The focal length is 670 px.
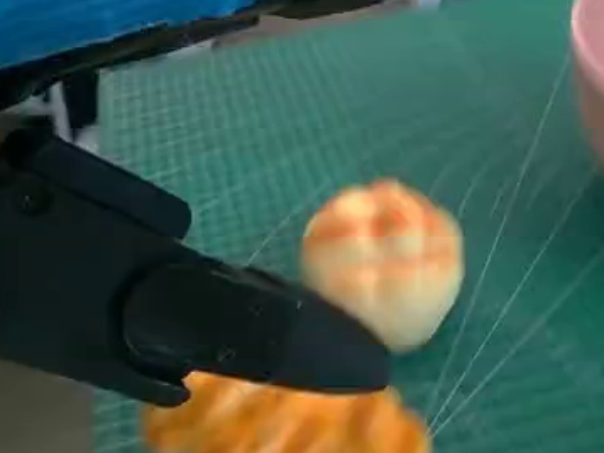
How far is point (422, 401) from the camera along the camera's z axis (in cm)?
28.3

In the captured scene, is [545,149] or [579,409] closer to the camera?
[579,409]

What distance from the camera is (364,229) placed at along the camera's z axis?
11.67 inches

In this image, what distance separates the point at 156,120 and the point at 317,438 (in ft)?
0.869

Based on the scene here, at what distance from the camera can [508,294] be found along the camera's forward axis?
31.5 cm

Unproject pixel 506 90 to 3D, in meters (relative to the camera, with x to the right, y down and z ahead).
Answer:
(0.132, -0.088, 0.422)

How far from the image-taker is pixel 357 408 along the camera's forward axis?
242 mm

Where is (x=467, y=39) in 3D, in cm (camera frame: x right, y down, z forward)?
(11.8, -13.4, 46.6)

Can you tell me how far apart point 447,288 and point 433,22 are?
26.7 centimetres

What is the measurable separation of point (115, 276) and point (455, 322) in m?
0.242

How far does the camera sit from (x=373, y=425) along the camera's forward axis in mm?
238

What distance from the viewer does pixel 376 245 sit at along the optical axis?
0.956ft

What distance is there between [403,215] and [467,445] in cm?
9.9

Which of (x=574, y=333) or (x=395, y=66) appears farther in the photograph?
(x=395, y=66)

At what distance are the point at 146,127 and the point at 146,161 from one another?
0.035 meters

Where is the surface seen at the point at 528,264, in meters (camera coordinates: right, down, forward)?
(0.111, 0.018, 0.326)

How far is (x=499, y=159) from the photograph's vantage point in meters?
0.378

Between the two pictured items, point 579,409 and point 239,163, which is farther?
point 239,163

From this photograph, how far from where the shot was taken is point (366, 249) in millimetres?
292

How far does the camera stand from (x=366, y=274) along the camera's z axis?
11.34 inches
